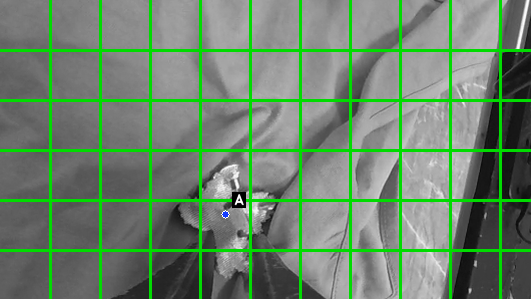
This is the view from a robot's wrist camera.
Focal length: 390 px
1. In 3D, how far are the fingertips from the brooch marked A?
13 millimeters.
